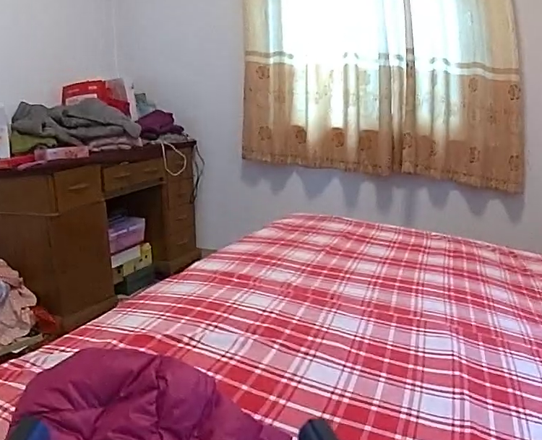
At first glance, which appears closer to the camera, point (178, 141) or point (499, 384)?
point (499, 384)

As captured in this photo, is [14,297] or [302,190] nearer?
[14,297]

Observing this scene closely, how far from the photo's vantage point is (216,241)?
243.7 centimetres

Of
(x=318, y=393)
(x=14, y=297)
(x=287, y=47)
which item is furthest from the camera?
(x=287, y=47)

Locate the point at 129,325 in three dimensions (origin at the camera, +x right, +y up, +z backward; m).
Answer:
(-0.201, -0.150, -0.593)

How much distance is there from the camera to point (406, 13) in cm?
179.6

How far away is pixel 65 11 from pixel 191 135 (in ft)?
3.22

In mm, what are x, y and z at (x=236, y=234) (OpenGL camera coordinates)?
(-185, -79, -2381)

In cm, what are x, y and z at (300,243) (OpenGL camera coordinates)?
(7.1, -5.6, -107.5)

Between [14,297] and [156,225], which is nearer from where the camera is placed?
[14,297]

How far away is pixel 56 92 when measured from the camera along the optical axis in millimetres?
1988

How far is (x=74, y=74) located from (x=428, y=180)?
1825mm

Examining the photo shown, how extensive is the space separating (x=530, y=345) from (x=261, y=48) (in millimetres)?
1860

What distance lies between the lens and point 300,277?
83.6 centimetres

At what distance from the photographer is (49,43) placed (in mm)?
1916

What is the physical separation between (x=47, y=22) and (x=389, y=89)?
166.4 cm

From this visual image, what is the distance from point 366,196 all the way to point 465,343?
154.3cm

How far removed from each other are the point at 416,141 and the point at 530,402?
159.9 centimetres

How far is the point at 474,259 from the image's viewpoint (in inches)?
40.67

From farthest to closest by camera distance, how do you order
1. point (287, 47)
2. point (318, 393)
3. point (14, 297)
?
point (287, 47)
point (14, 297)
point (318, 393)

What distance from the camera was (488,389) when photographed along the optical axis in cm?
48.4

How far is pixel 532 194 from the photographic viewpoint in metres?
1.78

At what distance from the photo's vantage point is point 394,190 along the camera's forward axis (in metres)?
2.04
